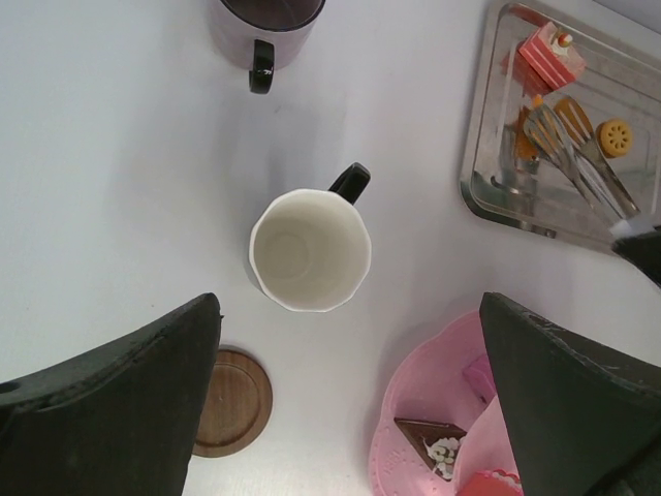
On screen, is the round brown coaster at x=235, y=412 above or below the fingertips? below
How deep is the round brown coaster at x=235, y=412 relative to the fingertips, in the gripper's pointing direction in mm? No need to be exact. about 53 millimetres
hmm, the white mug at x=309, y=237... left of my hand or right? left
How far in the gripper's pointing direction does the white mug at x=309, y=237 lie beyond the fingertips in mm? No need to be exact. about 175 millimetres
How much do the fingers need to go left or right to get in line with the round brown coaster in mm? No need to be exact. 101 millimetres left
